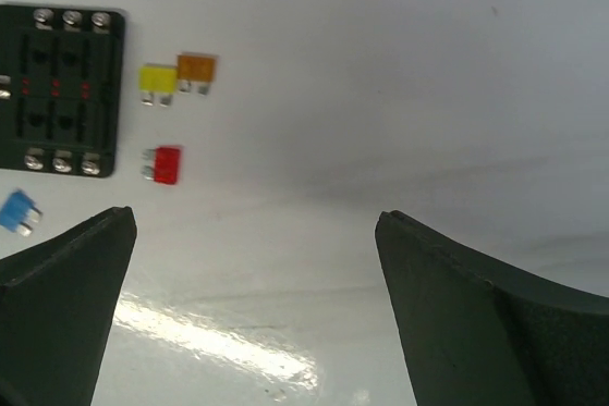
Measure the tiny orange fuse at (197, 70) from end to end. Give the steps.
Physical size ≈ 1.9 cm
Edges: (197, 53), (197, 91)
Apparent size = 91 − 53 = 38 px
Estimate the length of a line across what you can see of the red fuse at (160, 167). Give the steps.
Physical size ≈ 1.8 cm
Edges: (159, 182), (163, 146)
Apparent size = √((163 − 159)² + (182 − 146)²) = 36 px
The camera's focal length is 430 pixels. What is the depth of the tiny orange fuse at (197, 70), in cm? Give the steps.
Distance from the camera = focal length × physical size ÷ apparent size = 430 × 1.9 ÷ 38 = 21.5 cm
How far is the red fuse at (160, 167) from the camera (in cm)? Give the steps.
Distance from the camera = focal length × physical size ÷ apparent size = 430 × 1.8 ÷ 36 = 21.5 cm
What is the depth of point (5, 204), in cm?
22.6
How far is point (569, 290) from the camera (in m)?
0.080
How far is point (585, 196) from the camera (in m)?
0.211
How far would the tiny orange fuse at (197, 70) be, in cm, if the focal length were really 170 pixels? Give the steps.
Distance from the camera = focal length × physical size ÷ apparent size = 170 × 1.9 ÷ 38 = 8.5 cm
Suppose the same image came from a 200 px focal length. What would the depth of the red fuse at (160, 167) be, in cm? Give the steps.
Distance from the camera = focal length × physical size ÷ apparent size = 200 × 1.8 ÷ 36 = 10.0 cm
